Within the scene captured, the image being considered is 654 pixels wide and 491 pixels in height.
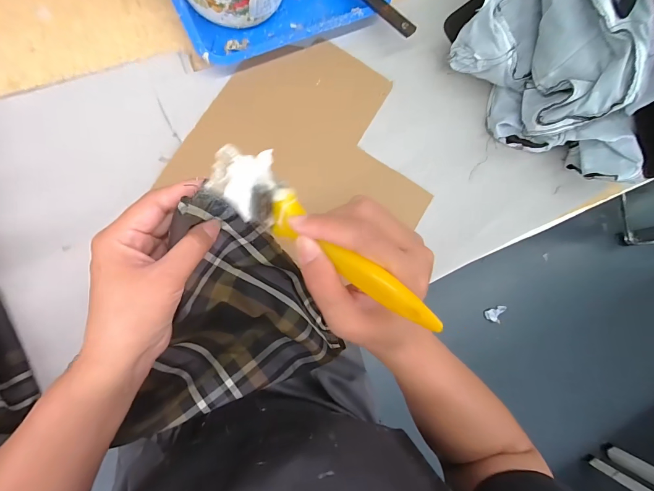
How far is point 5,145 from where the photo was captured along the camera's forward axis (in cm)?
39.0

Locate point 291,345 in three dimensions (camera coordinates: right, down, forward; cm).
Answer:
(-3.5, 9.9, 34.0)

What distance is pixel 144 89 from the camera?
0.433 meters

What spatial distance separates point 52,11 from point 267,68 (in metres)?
0.263

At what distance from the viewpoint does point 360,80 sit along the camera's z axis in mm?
481

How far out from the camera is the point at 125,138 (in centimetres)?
42.5

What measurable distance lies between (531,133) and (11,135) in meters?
0.638

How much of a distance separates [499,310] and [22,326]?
4.221ft

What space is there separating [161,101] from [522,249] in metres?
1.306

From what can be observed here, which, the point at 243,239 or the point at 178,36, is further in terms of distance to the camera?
the point at 178,36

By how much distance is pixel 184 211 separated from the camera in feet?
0.768

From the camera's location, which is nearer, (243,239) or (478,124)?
(243,239)

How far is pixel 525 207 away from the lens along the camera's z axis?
50.3 cm

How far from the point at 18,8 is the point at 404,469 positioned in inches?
25.59

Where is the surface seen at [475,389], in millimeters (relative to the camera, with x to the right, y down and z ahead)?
(133, 129, 309)

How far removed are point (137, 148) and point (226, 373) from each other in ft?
0.981

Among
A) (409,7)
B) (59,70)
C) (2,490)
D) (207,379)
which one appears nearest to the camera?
(2,490)

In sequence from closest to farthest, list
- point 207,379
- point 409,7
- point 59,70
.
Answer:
point 207,379
point 59,70
point 409,7

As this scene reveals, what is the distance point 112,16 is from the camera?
432 millimetres

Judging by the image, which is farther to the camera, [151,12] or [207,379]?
[151,12]

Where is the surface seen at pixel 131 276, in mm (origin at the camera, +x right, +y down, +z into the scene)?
(-123, 20, 216)

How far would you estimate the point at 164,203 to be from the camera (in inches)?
9.19

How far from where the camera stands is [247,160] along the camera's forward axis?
0.738 feet
